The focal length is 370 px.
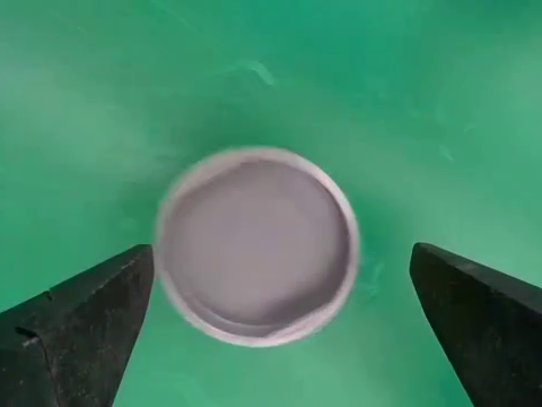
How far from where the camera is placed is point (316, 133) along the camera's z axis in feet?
0.497

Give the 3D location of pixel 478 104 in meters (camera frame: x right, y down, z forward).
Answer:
(0.083, -0.039, 0.149)

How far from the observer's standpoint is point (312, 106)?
5.93 inches

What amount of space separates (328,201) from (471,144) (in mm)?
66

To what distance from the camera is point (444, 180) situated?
0.500 ft

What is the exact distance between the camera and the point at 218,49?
0.149 meters

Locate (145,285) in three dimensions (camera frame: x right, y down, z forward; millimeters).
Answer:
(-34, 22, 99)

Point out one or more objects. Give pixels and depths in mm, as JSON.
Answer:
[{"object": "short can", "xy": [258, 244], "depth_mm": 137}]

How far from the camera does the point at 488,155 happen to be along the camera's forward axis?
0.496 feet

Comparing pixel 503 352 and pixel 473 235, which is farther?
pixel 473 235

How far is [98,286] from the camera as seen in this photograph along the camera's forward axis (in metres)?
0.076

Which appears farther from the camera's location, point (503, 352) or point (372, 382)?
point (372, 382)

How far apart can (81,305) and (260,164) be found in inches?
3.15

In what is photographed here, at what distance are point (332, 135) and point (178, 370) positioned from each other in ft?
0.398

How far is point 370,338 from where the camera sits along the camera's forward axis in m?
0.158

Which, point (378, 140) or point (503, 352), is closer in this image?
point (503, 352)

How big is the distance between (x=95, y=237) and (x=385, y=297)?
5.01 inches

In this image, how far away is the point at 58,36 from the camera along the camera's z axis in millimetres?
149
